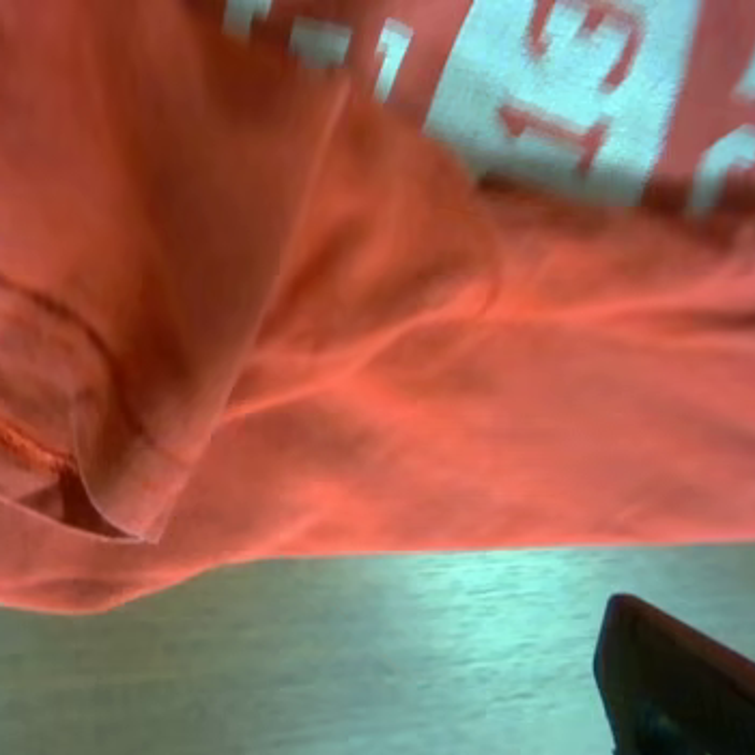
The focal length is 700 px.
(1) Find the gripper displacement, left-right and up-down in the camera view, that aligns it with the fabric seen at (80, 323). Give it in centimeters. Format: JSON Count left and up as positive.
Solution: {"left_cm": 4.2, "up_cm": 1.9}
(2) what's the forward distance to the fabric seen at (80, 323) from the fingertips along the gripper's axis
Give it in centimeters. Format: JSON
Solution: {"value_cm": 6.9}
